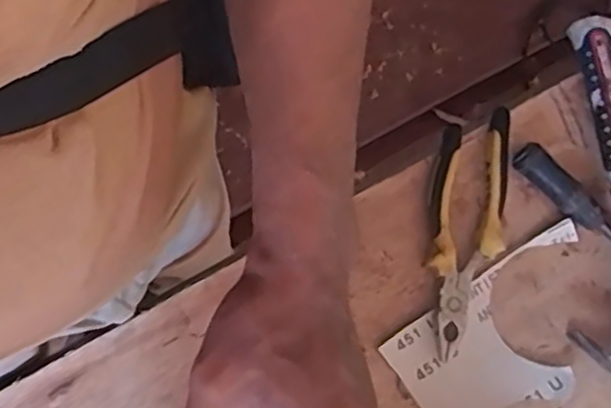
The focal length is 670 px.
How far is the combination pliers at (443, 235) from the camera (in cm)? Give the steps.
Edge pixels: (456, 124), (445, 361)
True span across the line of sight ~ 20.2 cm
Span in pixels = sqrt((456 - 445)**2 + (361 - 124)**2) = 237 px
Depth = focal length * true span / span in pixels = 670 * 20.2 / 237 = 57.1 cm
